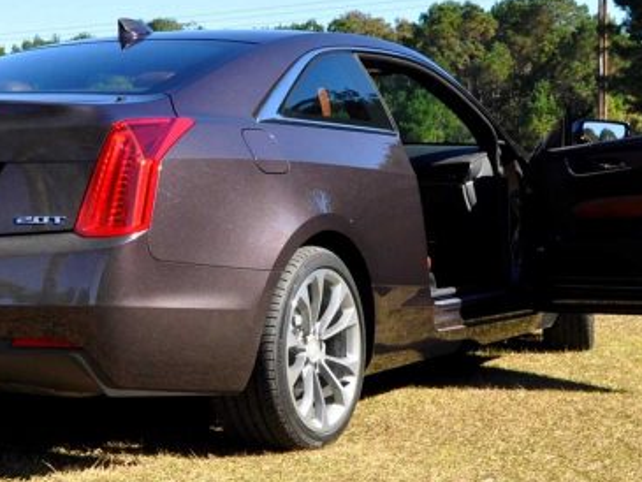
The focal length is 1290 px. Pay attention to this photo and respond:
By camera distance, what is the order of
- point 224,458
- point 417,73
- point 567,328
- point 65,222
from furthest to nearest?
1. point 567,328
2. point 417,73
3. point 224,458
4. point 65,222

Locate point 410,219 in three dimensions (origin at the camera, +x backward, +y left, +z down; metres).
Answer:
(-5.21, -0.36, -0.09)

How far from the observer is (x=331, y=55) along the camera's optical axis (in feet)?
16.9

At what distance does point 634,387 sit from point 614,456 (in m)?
1.56

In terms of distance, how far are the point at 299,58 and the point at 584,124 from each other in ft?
6.29

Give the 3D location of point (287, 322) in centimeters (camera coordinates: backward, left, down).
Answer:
(-438, 11, 28)

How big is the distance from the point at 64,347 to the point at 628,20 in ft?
196

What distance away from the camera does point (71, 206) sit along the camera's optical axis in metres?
3.83

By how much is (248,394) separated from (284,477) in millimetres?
323

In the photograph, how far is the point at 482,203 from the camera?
617cm

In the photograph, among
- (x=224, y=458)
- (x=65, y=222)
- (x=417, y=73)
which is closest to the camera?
(x=65, y=222)

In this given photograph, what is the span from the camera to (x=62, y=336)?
3.79m

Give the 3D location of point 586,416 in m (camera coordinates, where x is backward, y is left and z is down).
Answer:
(-5.37, -1.08, 0.71)

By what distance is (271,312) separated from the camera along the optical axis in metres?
4.31

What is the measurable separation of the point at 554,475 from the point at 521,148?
2.34 metres

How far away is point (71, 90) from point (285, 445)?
4.74ft

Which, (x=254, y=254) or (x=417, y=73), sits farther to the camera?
(x=417, y=73)

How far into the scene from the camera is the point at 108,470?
4.29 meters

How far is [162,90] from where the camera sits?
426cm

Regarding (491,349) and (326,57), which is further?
(491,349)

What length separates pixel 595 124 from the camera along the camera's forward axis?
250 inches

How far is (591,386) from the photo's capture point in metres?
6.16

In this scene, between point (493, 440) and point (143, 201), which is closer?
point (143, 201)
